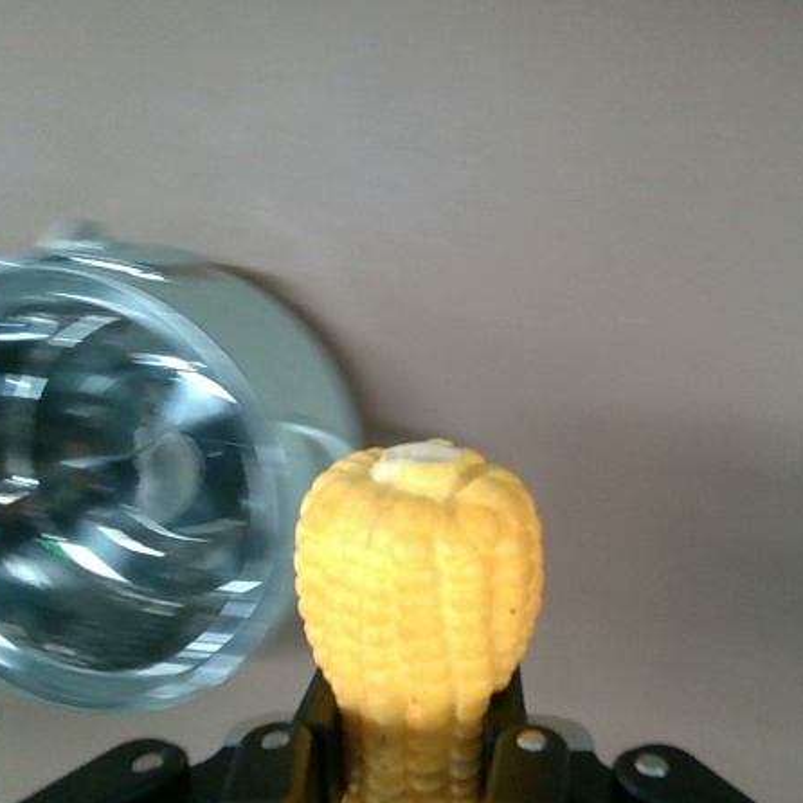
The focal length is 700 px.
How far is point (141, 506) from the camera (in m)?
0.432
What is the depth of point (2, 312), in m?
0.360
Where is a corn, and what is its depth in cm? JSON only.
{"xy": [420, 535], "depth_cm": 12.3}
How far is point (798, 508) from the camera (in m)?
0.436
